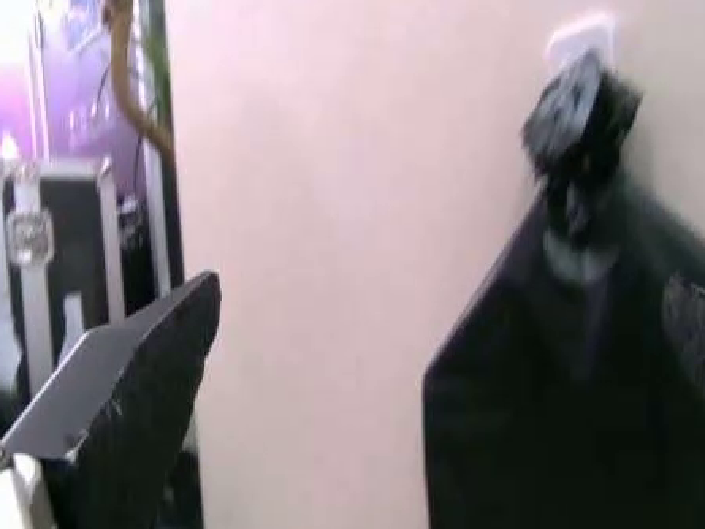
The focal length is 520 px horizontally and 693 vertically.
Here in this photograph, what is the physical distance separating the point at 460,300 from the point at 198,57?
0.480 meters

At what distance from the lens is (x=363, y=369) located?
1.798ft

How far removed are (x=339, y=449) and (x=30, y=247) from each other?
829mm

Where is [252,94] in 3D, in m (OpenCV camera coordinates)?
(-0.126, -0.161, 0.661)

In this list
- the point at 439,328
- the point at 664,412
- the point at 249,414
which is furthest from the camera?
the point at 249,414

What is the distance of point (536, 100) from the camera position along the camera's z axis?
414 millimetres

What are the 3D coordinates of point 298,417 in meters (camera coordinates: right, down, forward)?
(-0.065, 0.138, 0.621)

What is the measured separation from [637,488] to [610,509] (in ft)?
0.077

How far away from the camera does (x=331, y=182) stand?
0.573 metres

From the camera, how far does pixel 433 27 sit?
478 millimetres

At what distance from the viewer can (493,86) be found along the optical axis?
0.438m

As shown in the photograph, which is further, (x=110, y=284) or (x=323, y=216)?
(x=110, y=284)

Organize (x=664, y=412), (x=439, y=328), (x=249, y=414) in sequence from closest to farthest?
(x=664, y=412)
(x=439, y=328)
(x=249, y=414)

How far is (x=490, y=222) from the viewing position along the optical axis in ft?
1.456

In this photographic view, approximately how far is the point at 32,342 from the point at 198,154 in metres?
0.583

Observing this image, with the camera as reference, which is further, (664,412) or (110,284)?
(110,284)

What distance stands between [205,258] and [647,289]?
0.583 meters

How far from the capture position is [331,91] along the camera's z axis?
0.569m

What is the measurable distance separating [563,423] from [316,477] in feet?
1.032

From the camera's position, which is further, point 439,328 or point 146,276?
point 146,276

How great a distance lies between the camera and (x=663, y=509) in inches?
13.23

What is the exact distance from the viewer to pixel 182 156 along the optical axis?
77.7 cm

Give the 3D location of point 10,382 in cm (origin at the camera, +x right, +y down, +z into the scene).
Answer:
(-62.9, 16.3, 97.3)
